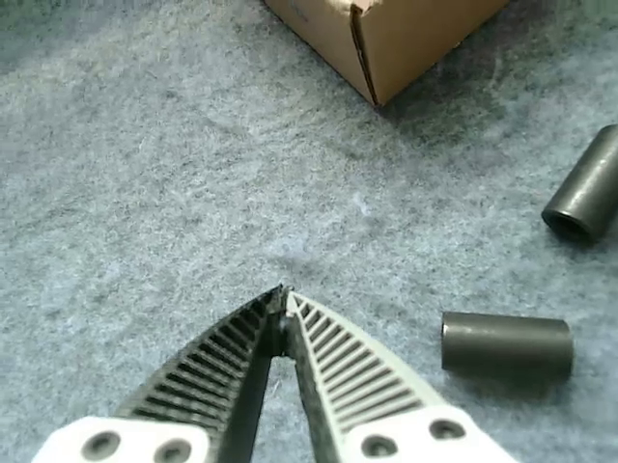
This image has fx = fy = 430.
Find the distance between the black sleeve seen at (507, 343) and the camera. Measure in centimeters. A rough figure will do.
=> The depth is 12 centimeters.
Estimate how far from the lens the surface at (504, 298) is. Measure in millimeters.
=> Its depth is about 142 millimeters.
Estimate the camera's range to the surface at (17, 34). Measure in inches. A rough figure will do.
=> 10 inches, roughly.
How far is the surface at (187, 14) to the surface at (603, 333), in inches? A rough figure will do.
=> Somewhere around 9 inches.
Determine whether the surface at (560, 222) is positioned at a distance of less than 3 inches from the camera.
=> No
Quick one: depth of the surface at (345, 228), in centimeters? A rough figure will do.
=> Roughly 16 centimeters.
